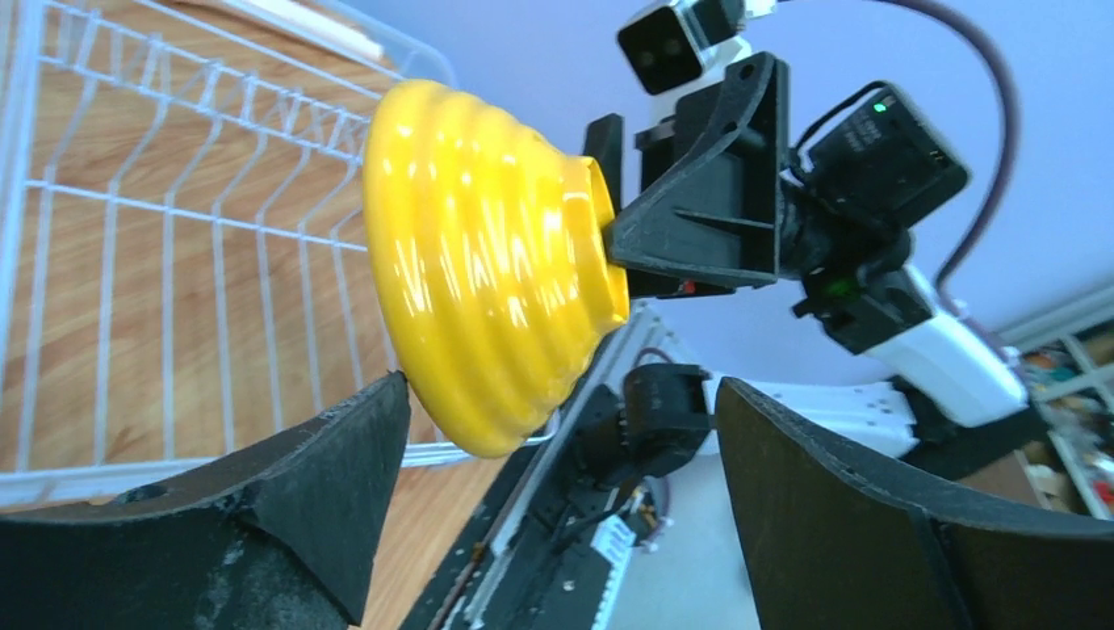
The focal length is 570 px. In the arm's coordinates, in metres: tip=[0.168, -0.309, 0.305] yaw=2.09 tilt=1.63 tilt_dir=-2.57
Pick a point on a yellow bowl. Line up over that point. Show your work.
Yellow bowl: pixel (505, 298)
Going straight down, the gripper lands at: (223, 629)
Gap right in the image ≈ -0.017 m (measured in the arm's xy plane; from this camera angle, the point appears right of the landing spot)
Gap up in the image ≈ 0.026 m
Image right, in the arm's axes = (cos(yaw), sin(yaw)) = (cos(2.09), sin(2.09)) = (-0.496, 0.868)
Image up, in the arm's axes = (-sin(yaw), cos(yaw)) = (-0.868, -0.496)
Move = gap right · image right + gap up · image up = -0.017 · (-0.496, 0.868) + 0.026 · (-0.868, -0.496) = (-0.014, -0.028) m
Target = tip + move = (0.168, -0.309) + (-0.014, -0.028) = (0.154, -0.337) m
Distance to move = √((-0.014)² + (-0.028)²) = 0.031 m
Lined up before the move (within 0.02 m)? 0.031 ≥ 0.02, so no
